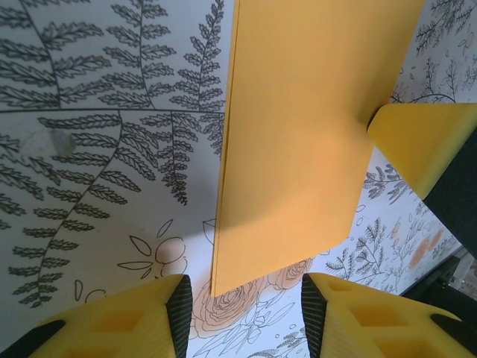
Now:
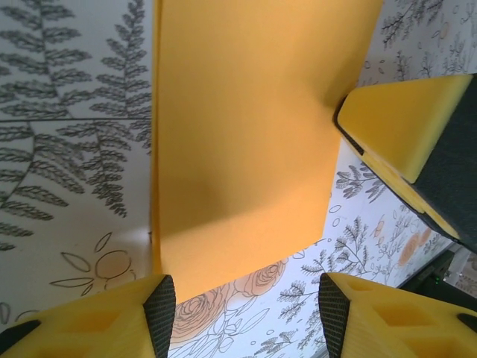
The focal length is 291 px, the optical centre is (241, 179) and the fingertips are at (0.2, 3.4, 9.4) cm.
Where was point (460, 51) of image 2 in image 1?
out of view
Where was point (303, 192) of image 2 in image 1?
[336, 190]
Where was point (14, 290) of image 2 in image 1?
[88, 269]
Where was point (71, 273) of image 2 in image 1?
[135, 256]
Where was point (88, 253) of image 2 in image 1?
[151, 238]
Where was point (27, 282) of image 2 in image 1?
[99, 262]
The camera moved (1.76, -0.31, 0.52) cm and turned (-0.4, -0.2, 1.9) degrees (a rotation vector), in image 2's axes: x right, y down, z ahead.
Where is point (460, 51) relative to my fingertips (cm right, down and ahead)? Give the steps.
Match in image 1: out of view, so can't triangulate
Depth by eye: about 19.5 cm
Right of the camera: about 14.9 cm
Down from the camera: about -8.7 cm
From the fingertips = (right, down, depth) - fingertips = (14.9, -8.7, 19.5) - (0.2, 3.4, 9.4) = (14.7, -12.1, 10.1) cm
If I closed now, would that point be between the fingertips? no
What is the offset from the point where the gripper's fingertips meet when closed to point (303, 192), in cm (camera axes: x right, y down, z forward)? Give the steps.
Match in image 1: (336, 190)
Lens distortion: small
Without the rotation = (336, 190) rotated by (0.4, 0.2, -1.9) degrees = (337, 185)
Parallax in x = 337 - 303 = 34 px
Pixels from centre = 337 - 241 = 96 px
Depth = (focal length * move right - pixels from centre * move ahead) / parallax = (291 * 1.76 - 96 * 0.52) / 34 = (512.16 - 49.92) / 34 = 462.24 / 34 = 13.6 cm
Right of the camera = (x - centre x) * depth / focal length = (303 - 241) * 13.6 / 291 = 2.9 cm
Down from the camera = (y - centre y) * depth / focal length = (192 - 179) * 13.6 / 291 = 0.6 cm
From the fingertips = (right, down, depth) - fingertips = (2.9, 0.6, 13.6) - (0.2, 3.4, 9.4) = (2.7, -2.8, 4.2) cm
If I closed now, would that point be between the fingertips? no
